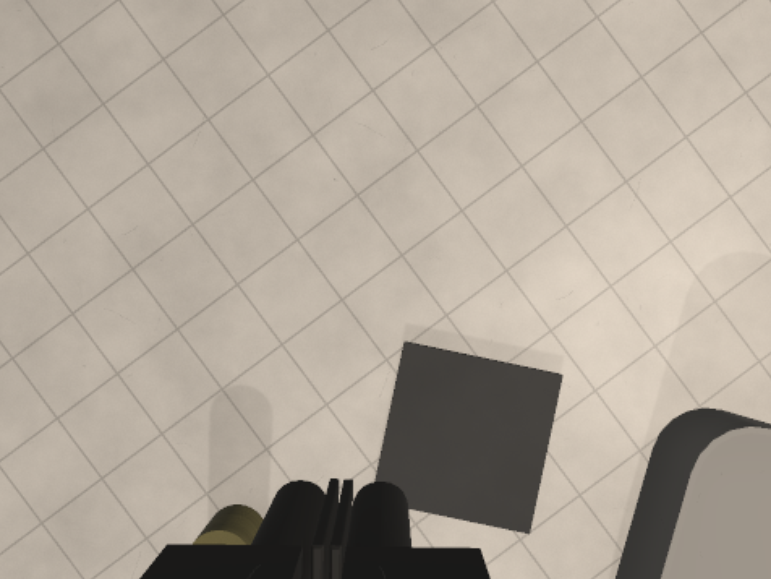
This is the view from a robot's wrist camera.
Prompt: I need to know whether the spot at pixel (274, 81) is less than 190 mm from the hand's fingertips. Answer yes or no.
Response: no

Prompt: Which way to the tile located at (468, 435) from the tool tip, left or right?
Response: right

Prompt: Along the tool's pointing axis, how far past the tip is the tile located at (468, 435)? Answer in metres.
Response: 0.195

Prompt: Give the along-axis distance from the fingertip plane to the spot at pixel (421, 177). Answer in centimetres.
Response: 20.4

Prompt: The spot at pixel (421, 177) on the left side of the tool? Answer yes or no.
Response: no

